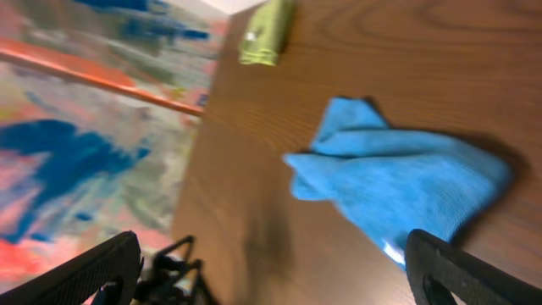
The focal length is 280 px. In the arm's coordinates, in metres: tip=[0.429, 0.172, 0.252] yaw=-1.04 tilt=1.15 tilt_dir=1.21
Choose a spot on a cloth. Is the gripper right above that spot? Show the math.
Cloth: at (407, 180)
Going straight down, the gripper lands at: (515, 255)
Error right in the image: about -0.059 m
Error up in the image: about 0.072 m
Image right, in the arm's axes = (cos(yaw), sin(yaw)) = (cos(-1.04), sin(-1.04)) = (0.506, -0.862)
Image up, in the arm's axes = (-sin(yaw), cos(yaw)) = (0.862, 0.506)
Move = error right * image right + error up * image up = -0.059 * (0.506, -0.862) + 0.072 * (0.862, 0.506) = (0.032, 0.087) m
New position = tip + move = (0.429, 0.172) + (0.032, 0.087) = (0.461, 0.259) m
Length of the move = sqrt(0.032^2 + 0.087^2) = 0.093 m
Lined up (within 0.02 m)? 0.093 >= 0.02, so no
